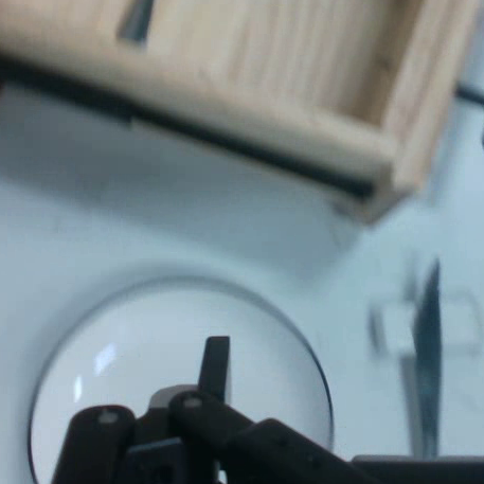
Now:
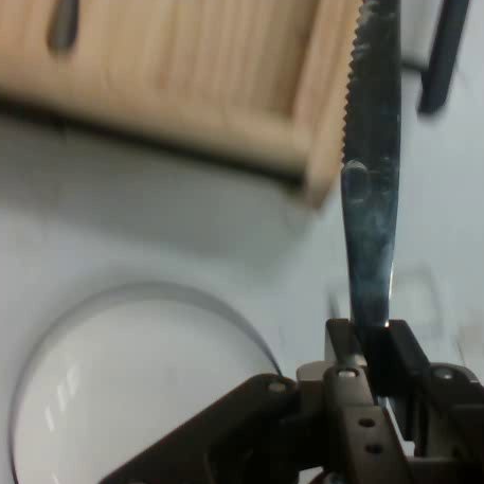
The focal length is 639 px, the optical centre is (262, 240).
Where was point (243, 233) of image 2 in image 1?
[288, 247]
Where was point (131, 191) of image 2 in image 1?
[179, 193]
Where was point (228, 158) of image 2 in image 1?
[302, 160]
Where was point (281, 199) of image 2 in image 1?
[328, 217]
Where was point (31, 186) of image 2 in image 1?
[75, 178]
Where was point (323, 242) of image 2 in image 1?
[368, 263]
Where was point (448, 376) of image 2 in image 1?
on the gripper
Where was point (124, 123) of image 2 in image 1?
[204, 113]
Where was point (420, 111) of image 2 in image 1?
out of view
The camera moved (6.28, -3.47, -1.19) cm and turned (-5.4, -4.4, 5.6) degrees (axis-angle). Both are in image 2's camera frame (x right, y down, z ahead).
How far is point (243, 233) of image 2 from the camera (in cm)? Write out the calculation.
In image 1: (288, 247)
Lens distortion: small
With the camera's turn undone = (288, 247) rotated by (5.4, 4.4, -5.6) degrees = (335, 182)
Parallax in x = 335 - 243 = 92 px
Pixels from centre = 335 - 262 = 73 px
Depth = (focal length * move right - pixels from centre * move ahead) / parallax = (639 * 6.28 - 73 * (-1.19)) / 92 = (4012.92 - (-86.87)) / 92 = 4099.79 / 92 = 44.6 cm
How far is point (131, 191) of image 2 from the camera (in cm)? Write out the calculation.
In image 1: (179, 193)
Lens distortion: small
With the camera's turn undone = (179, 193) rotated by (5.4, 4.4, -5.6) degrees = (221, 138)
Parallax in x = 221 - 131 = 90 px
Pixels from centre = 221 - 262 = -41 px
Depth = (focal length * move right - pixels from centre * move ahead) / parallax = (639 * 6.28 - (-41) * (-1.19)) / 90 = (4012.92 - 48.79) / 90 = 3964.13 / 90 = 44.0 cm
